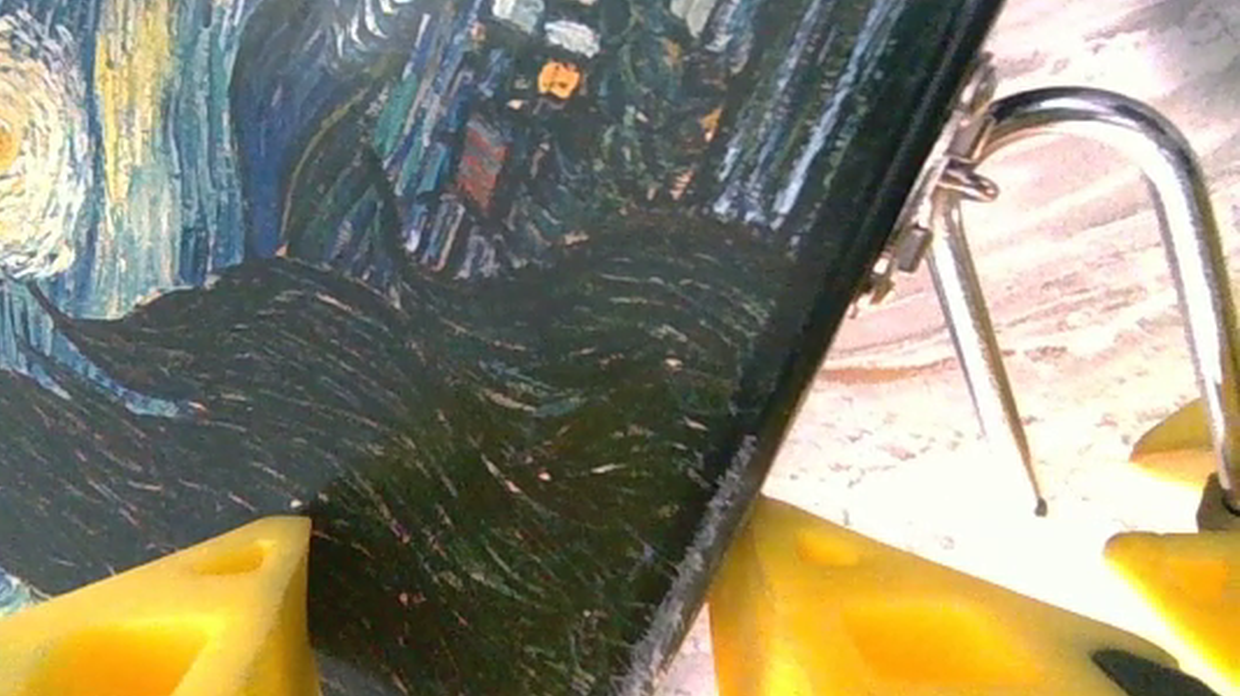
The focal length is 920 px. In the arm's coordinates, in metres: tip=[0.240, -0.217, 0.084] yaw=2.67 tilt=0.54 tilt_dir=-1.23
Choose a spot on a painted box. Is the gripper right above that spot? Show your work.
Painted box: pixel (217, 131)
Where the gripper would land: (519, 566)
Error right in the picture ≈ -0.027 m
Error up in the picture ≈ 0.045 m
Picture right, in the arm's axes = (cos(yaw), sin(yaw)) = (cos(2.67), sin(2.67)) = (-0.891, 0.454)
Picture up, in the arm's axes = (-sin(yaw), cos(yaw)) = (-0.454, -0.891)
Move = error right × picture right + error up × picture up = -0.027 × (-0.891, 0.454) + 0.045 × (-0.454, -0.891) = (0.004, -0.052) m
New position = tip + move = (0.240, -0.217) + (0.004, -0.052) = (0.244, -0.269) m
Distance to move = √(0.004² + (-0.052)²) = 0.052 m
Lined up (within 0.02 m)? 0.052 ≥ 0.02, so no
